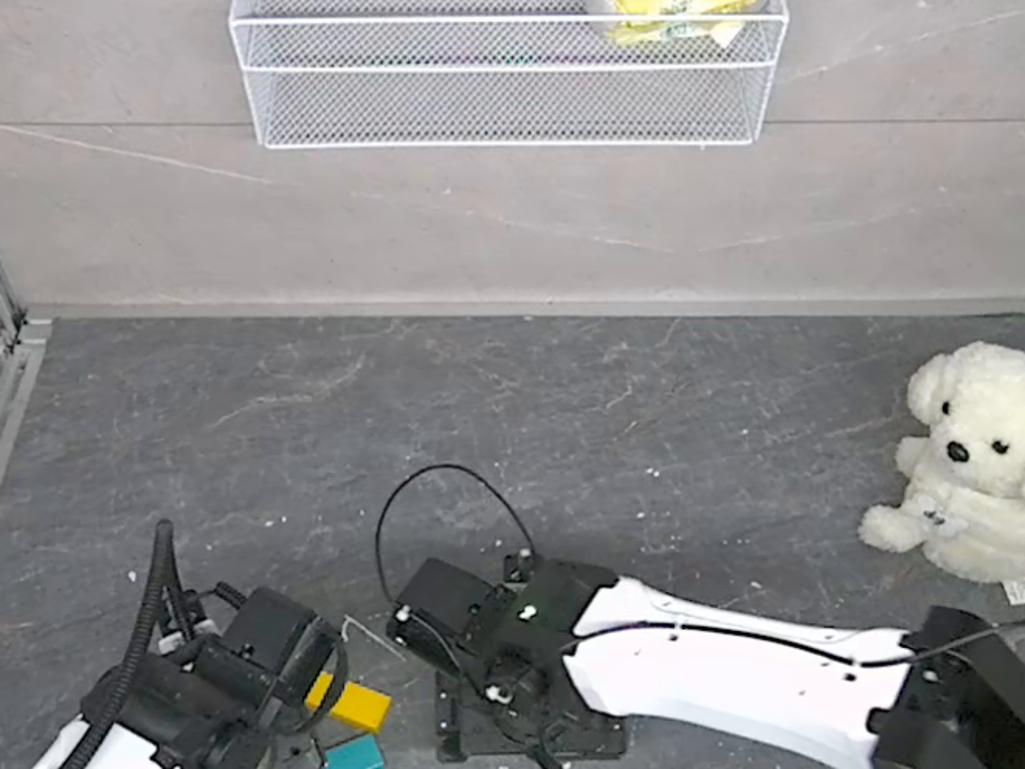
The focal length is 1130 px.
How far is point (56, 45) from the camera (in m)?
1.027
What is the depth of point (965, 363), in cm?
93.0
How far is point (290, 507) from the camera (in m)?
1.071
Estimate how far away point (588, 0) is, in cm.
89.1
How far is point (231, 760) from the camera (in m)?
0.596
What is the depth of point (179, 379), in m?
1.184
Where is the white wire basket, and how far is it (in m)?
(586, 44), 0.911 m
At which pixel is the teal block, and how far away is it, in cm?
(360, 760), 91.1 cm
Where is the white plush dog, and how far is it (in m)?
(1000, 481), 0.915 m
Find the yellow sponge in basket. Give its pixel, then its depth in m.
(648, 5), 0.866 m
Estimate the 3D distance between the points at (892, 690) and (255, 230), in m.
0.849
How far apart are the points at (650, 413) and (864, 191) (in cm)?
31.5
